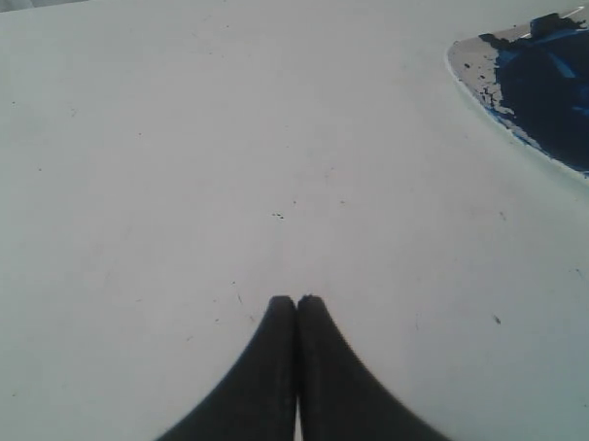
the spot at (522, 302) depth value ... 258 millimetres.
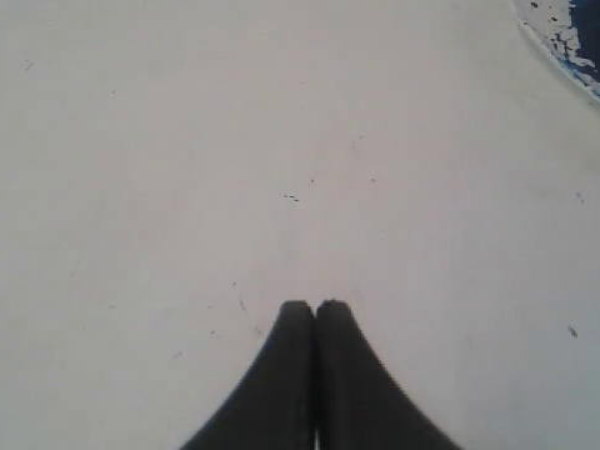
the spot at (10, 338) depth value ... 290 millimetres.
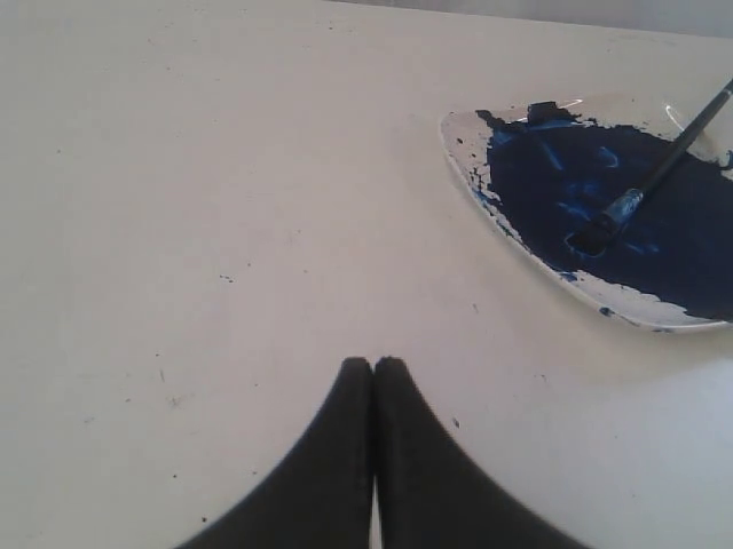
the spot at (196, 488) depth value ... 230 millimetres.
